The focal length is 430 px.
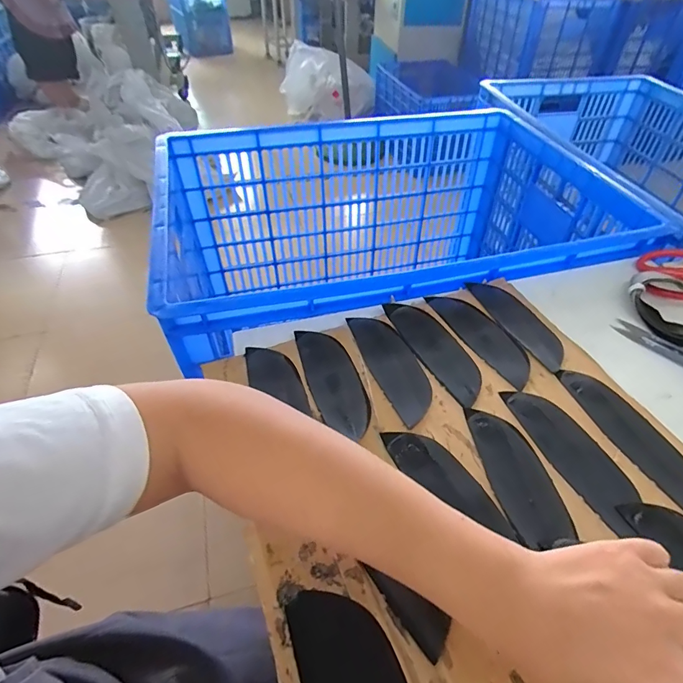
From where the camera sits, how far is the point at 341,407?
0.380m

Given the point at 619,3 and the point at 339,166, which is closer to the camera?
the point at 339,166

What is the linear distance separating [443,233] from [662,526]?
81.7 cm

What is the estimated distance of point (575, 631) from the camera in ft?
0.659

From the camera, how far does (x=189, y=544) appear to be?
3.288 ft

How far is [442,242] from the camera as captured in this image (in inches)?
40.61

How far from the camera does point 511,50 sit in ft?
7.076

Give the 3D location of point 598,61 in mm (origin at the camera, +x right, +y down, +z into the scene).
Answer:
(1297, -1413, 2092)

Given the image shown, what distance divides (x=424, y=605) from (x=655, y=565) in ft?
0.444

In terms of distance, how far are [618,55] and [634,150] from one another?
143.8 centimetres

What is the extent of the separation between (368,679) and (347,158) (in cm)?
80.7

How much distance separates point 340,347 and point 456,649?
25.8cm

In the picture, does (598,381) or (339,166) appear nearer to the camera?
(598,381)

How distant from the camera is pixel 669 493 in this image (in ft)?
1.049

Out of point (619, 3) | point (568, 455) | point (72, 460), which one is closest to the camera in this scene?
point (72, 460)

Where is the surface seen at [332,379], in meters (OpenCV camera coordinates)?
(-0.008, 0.035, 0.403)

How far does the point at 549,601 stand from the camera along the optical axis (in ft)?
0.687

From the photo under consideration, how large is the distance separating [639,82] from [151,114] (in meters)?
2.047

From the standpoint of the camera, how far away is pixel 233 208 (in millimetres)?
844

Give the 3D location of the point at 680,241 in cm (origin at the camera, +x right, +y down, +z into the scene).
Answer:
(46.9, -13.9, 56.9)

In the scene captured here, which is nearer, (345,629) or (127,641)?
(127,641)

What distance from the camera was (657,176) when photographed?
108.3 cm

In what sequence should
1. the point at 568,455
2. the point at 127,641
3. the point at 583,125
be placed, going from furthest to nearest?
the point at 583,125 > the point at 127,641 > the point at 568,455
